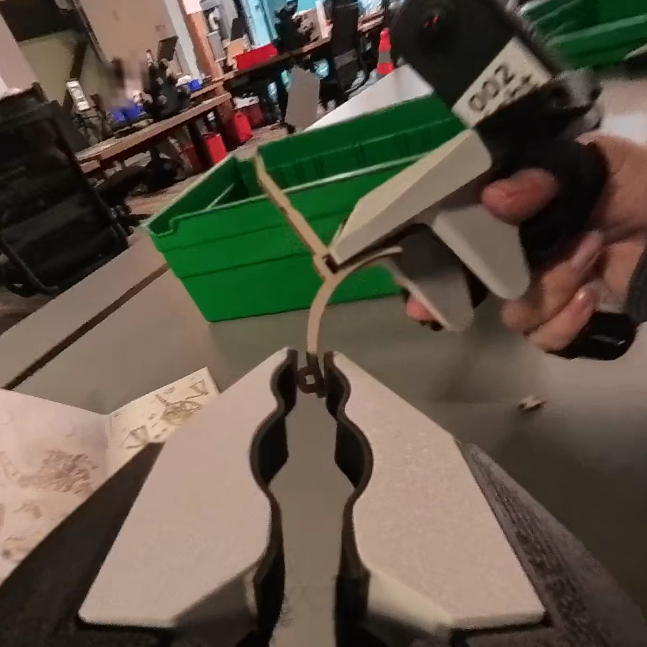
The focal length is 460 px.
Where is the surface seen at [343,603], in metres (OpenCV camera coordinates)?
(0.008, 0.117, 0.175)

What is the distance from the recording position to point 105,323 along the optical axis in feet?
1.733

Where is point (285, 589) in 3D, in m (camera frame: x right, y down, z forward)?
(-0.017, 0.119, 0.188)

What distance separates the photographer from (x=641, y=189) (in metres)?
0.212

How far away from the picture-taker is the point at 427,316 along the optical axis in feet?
0.690

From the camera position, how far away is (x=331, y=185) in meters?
0.342

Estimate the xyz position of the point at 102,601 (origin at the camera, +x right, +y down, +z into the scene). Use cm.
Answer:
(-3.2, 4.0, 5.9)

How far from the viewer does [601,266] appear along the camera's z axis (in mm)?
225

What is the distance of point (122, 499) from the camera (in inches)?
3.05

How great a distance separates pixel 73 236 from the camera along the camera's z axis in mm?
2090

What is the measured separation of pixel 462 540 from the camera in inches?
2.78

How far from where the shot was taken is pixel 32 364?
48.6cm
